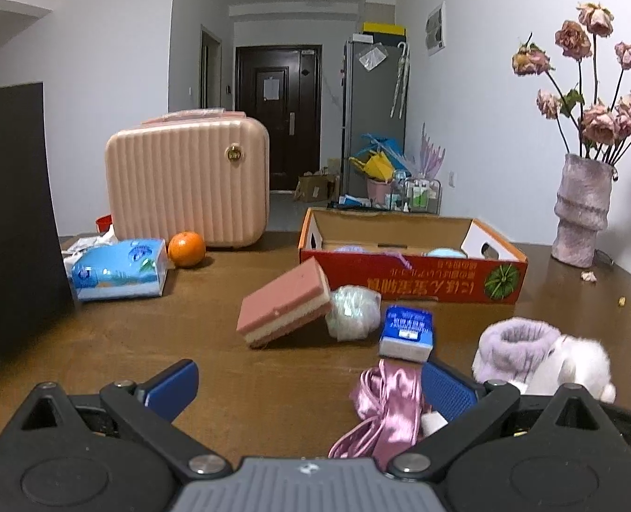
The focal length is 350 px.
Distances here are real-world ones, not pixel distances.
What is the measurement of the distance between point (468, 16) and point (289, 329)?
1.983 metres

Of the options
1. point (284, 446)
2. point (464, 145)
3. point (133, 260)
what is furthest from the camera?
point (464, 145)

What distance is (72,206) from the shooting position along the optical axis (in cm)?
269.5

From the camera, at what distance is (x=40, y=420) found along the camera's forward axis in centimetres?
6.6

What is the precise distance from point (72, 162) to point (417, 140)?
300.3cm

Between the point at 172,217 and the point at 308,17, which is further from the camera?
the point at 308,17

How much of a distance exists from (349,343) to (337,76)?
4.779 m

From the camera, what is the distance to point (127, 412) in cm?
7.2

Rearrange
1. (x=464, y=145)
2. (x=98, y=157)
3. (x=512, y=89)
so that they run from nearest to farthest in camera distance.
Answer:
(x=512, y=89) < (x=464, y=145) < (x=98, y=157)

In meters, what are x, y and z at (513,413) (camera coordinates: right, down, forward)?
(0.056, 0.043, 0.079)

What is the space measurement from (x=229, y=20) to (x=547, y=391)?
5098 millimetres

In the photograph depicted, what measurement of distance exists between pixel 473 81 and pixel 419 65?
1077 millimetres

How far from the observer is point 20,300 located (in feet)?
1.104

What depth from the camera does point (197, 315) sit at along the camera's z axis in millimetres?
421

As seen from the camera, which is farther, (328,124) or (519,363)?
(328,124)

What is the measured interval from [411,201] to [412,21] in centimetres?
180.9

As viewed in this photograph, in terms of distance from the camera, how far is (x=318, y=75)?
4387 mm

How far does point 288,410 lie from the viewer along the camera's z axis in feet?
0.920

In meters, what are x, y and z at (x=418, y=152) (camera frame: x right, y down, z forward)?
(0.815, -0.833, 2.628)

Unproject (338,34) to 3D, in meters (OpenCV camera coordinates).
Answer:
(0.319, -3.059, 4.133)

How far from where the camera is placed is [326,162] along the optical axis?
15.910 feet

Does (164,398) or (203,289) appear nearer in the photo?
(164,398)

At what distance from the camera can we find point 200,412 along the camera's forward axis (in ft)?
0.888
